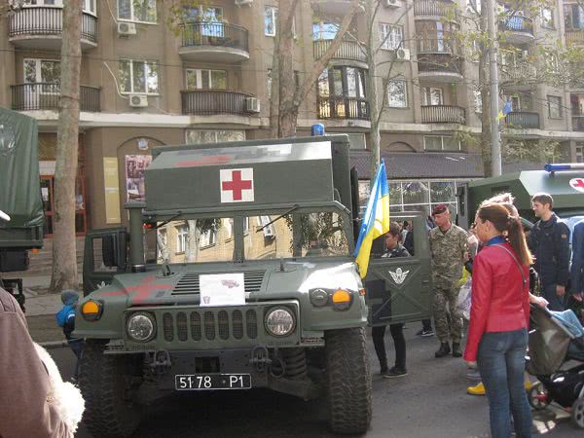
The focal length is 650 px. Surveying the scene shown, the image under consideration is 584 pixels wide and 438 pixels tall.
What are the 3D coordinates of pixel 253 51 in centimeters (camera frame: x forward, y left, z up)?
(2783, 163, 713)

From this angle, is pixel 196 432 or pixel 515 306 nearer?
pixel 515 306

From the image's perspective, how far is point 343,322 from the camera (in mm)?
4840

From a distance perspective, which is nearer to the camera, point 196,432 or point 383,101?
point 196,432

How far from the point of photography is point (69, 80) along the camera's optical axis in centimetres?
1502

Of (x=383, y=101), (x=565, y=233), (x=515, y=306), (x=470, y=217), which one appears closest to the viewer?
(x=515, y=306)

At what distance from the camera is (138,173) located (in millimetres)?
25312

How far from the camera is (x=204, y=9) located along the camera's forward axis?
68.7 ft

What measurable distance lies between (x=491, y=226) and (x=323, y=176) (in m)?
2.06

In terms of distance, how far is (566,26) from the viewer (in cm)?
3862

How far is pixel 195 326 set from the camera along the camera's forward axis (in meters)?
4.89

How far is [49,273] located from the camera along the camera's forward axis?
2125 cm

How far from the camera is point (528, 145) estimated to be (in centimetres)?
3344

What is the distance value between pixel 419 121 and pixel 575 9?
14598 mm

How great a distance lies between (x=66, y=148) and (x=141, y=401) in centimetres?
1126

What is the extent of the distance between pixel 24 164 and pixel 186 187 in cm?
467

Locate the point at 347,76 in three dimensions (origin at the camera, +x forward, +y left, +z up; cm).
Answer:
(3023, -258, 658)

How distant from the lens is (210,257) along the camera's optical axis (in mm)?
6055

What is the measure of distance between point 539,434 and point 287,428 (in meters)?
1.95

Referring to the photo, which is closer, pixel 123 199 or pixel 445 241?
pixel 445 241

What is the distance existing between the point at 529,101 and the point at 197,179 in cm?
3437

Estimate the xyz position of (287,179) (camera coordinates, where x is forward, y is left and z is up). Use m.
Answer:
(6.10, 0.04, 0.37)

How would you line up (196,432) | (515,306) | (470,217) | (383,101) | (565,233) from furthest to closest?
(383,101), (470,217), (565,233), (196,432), (515,306)
